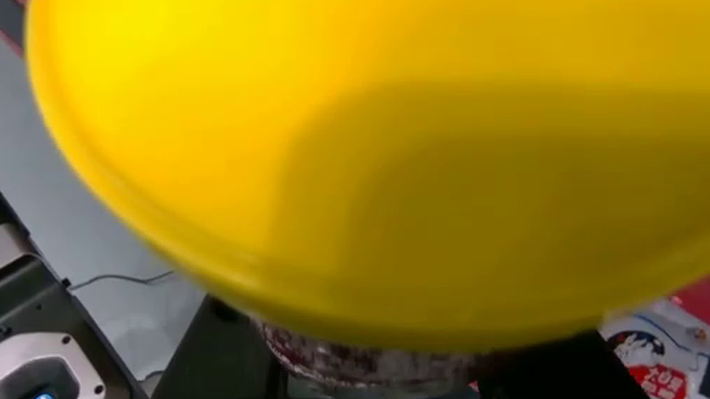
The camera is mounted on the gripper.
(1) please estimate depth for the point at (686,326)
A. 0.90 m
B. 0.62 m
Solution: B. 0.62 m
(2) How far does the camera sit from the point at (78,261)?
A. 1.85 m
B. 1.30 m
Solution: B. 1.30 m
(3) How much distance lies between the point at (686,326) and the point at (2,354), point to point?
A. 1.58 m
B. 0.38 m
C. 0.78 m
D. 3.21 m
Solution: C. 0.78 m
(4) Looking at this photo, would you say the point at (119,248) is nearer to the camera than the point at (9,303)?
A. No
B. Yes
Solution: A. No
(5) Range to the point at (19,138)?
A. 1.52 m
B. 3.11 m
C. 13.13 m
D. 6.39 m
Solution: A. 1.52 m
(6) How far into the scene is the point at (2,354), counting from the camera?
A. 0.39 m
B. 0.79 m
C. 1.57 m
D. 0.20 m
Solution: A. 0.39 m
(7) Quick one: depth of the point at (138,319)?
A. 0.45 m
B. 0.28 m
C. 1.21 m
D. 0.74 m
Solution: C. 1.21 m
